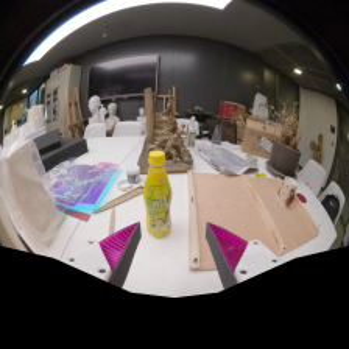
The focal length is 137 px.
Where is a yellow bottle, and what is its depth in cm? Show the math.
Position in the image: (156, 196)
Edge pixels: (144, 194), (170, 194)
Apparent size = 170 - 144 = 26 px
Real size: about 5.3 cm
Depth = focal length * real size / apparent size = 137 * 5.3 / 26 = 27.9 cm
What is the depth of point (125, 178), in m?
0.581
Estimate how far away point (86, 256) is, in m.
0.070
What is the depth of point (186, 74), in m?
2.035
